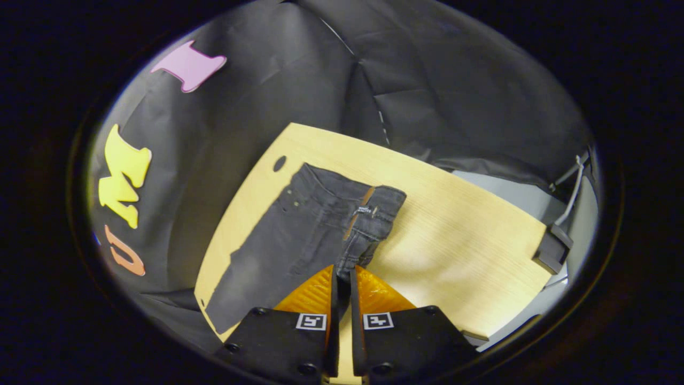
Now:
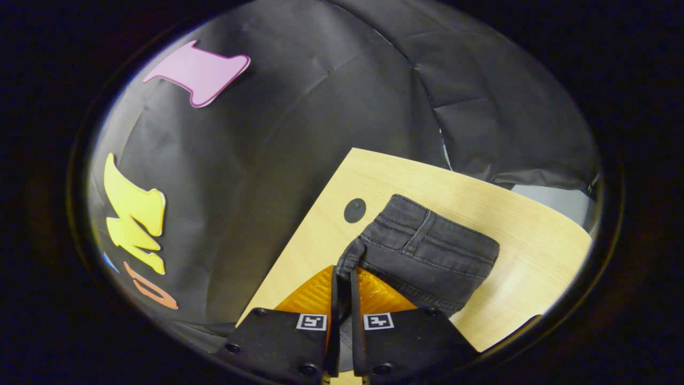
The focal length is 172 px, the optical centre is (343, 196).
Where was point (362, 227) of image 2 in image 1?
[277, 175]
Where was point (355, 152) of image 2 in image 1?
[293, 126]
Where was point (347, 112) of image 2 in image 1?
[289, 96]
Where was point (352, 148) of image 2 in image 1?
[291, 123]
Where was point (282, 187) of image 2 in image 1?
[233, 149]
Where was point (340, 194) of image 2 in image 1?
[272, 155]
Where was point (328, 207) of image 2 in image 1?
[263, 165]
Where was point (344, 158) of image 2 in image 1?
[284, 129]
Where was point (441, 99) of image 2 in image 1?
[381, 88]
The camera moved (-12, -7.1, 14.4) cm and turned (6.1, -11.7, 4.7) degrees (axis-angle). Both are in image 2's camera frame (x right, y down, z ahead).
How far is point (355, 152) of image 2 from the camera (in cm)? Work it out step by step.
Same point in image 1: (293, 126)
Lens distortion: too large to triangulate
Estimated depth ≈ 44.8 cm
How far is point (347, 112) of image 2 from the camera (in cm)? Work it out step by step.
Same point in image 1: (289, 96)
Lens distortion: too large to triangulate
Estimated depth ≈ 40.7 cm
